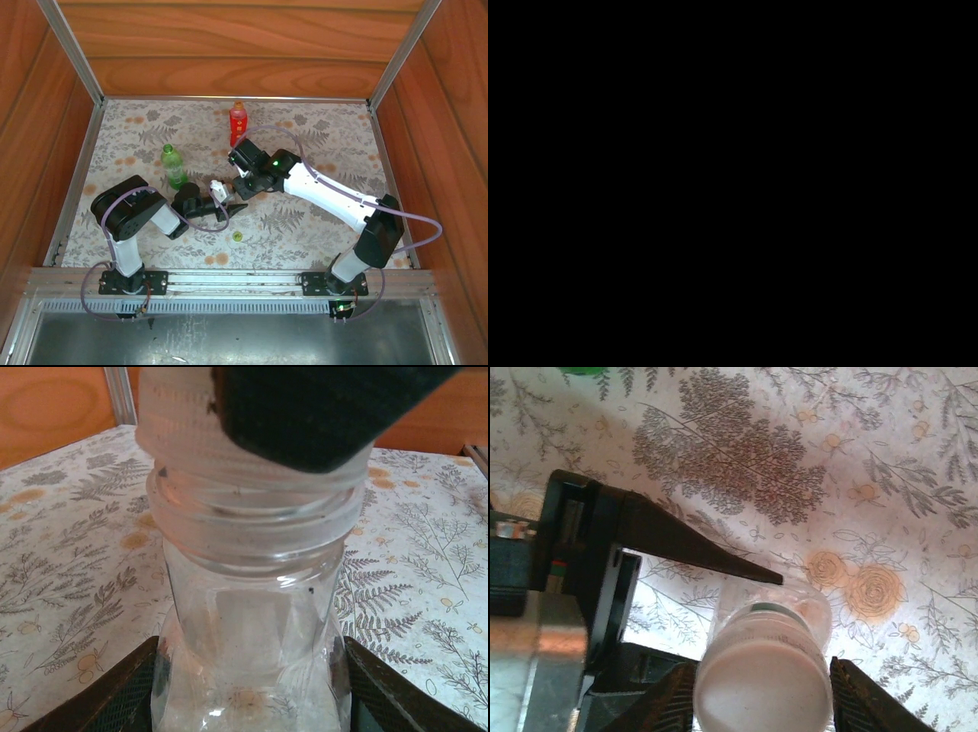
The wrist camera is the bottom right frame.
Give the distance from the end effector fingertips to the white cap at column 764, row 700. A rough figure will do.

about 1 cm

